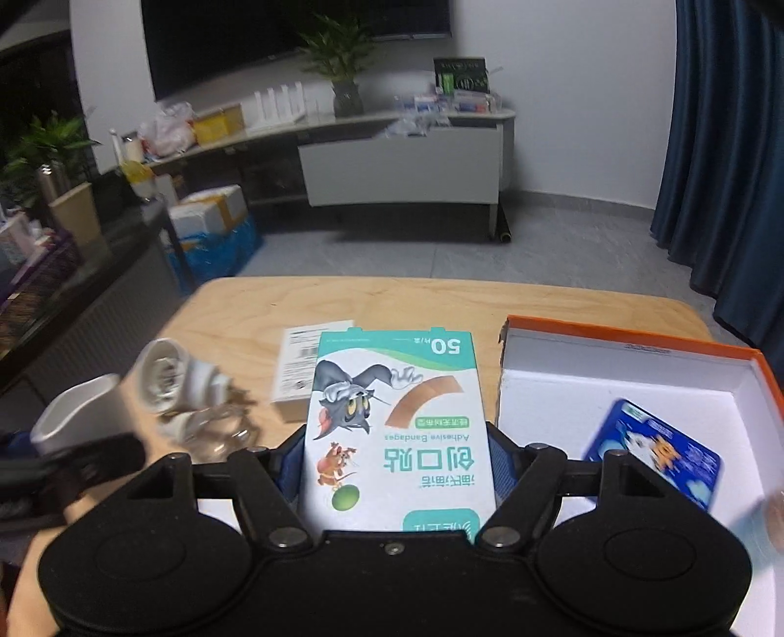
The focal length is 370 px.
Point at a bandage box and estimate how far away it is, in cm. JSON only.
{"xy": [395, 417], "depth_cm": 12.1}
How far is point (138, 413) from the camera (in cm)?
25.2
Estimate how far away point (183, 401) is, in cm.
21.4
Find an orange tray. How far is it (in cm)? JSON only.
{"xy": [632, 346], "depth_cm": 21.5}
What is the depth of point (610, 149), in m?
1.144
